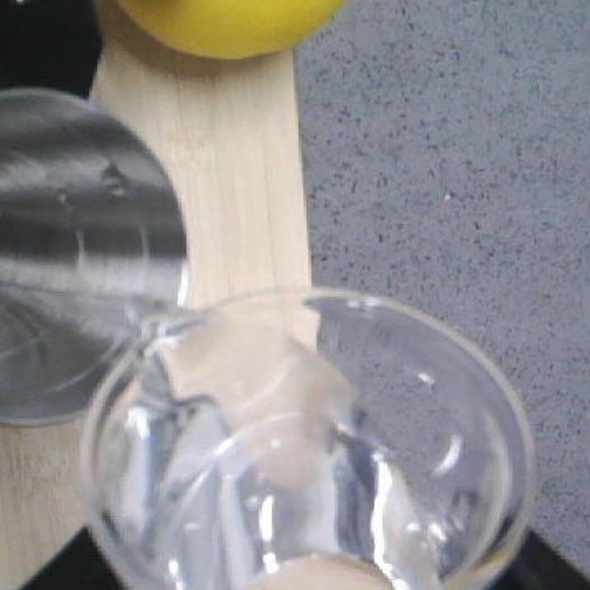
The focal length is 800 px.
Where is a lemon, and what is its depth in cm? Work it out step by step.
Location: (221, 7)
Edges: (122, 8), (337, 8)
Size in the image = 337 - 122 = 215 px
Actual size ≈ 5.9 cm
Depth = focal length * actual size / size in the image = 800 * 5.9 / 215 = 22.0 cm
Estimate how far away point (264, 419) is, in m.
0.112
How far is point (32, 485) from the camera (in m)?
0.231
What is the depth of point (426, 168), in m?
0.353
